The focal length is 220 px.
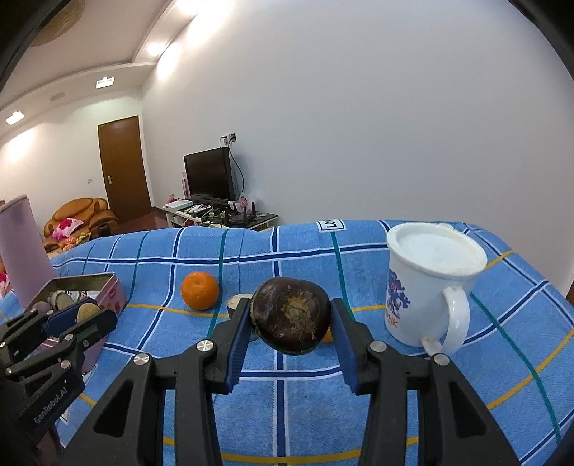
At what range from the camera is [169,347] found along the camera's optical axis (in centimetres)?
19.1

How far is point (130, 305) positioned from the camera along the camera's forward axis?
25.3 centimetres

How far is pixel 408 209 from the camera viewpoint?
991 millimetres

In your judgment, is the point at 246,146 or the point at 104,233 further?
the point at 104,233

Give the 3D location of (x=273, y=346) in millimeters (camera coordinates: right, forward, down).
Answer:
(-8, 101, 49)

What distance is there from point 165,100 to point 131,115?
1.609 m

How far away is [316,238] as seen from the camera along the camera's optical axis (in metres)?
0.286

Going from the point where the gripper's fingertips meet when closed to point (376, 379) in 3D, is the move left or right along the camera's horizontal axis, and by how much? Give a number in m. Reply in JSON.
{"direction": "right", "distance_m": 0.028}

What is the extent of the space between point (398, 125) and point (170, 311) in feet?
3.705

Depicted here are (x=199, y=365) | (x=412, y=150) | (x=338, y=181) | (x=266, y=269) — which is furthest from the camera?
(x=338, y=181)

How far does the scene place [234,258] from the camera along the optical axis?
11.30 inches

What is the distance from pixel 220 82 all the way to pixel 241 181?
0.973 metres

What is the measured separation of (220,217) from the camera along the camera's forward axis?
1.588 metres

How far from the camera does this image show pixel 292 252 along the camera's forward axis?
0.915ft

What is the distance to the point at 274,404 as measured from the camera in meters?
0.141

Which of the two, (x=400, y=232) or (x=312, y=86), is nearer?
(x=400, y=232)

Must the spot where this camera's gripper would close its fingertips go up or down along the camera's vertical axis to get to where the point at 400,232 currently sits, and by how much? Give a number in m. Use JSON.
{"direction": "up", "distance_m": 0.050}

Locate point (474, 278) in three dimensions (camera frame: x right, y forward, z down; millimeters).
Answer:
(144, 125, 24)

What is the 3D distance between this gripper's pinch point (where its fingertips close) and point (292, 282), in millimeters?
21

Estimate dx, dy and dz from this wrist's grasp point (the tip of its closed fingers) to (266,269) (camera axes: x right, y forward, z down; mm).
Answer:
(-31, 147, -8)

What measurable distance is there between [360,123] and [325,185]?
1.409ft

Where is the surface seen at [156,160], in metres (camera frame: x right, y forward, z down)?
(-2.240, 2.997, -1.455)

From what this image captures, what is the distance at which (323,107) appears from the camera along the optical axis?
106.1cm

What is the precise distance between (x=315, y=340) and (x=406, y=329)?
0.411 ft

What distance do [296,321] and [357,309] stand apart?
6.30 inches

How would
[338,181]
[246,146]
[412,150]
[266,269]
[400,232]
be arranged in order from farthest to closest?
[246,146] > [338,181] > [412,150] > [266,269] > [400,232]

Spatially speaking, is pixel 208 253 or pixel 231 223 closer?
pixel 208 253
